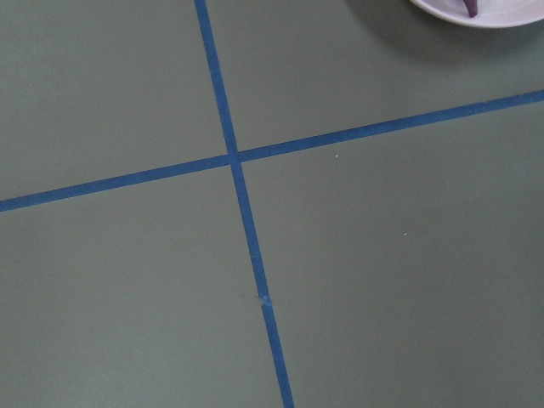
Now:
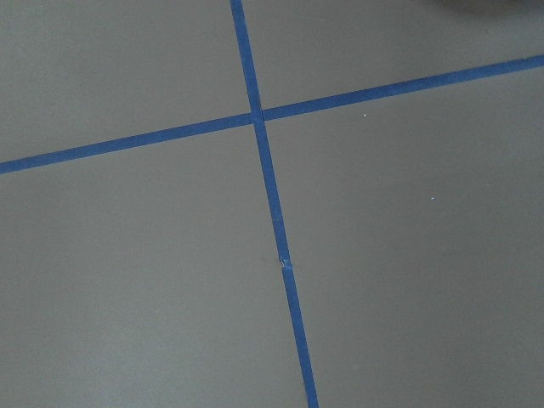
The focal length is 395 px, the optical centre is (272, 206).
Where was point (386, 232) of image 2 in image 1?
[361, 267]
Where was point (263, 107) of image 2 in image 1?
[239, 149]
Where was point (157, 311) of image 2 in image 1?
[137, 351]
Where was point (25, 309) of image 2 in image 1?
[2, 353]
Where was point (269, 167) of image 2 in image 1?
[247, 207]
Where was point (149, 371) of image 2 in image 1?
out of view
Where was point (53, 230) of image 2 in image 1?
[32, 272]
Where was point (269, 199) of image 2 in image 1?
[246, 237]
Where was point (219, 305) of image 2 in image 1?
[199, 344]
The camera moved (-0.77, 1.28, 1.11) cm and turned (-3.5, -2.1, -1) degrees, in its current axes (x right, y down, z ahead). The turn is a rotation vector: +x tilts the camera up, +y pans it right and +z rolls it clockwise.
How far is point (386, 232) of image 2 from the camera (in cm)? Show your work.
Match in image 1: (361, 267)
Lens distortion: small
Corrected for the turn = (361, 267) rotated by (3.5, 2.1, 1) degrees = (375, 245)
Shift in y = 245 - 232 = 13 px
Pixels from centre = 245 - 206 = 39 px
Depth = (focal length * move down - pixels from centre * move ahead) / shift = (395 * 1.28 - 39 * 1.11) / 13 = (505.6 - 43.29) / 13 = 462.31 / 13 = 35.6 cm
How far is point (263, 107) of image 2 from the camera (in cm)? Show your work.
Match in image 1: (239, 149)
Lens distortion: small
Corrected for the turn = (239, 149) rotated by (3.5, 2.1, 1) degrees = (254, 124)
Shift in y = 124 - 107 = 17 px
Pixels from centre = 124 - 206 = -82 px
Depth = (focal length * move down - pixels from centre * move ahead) / shift = (395 * 1.28 - (-82) * 1.11) / 17 = (505.6 - (-91.02)) / 17 = 596.62 / 17 = 35.1 cm
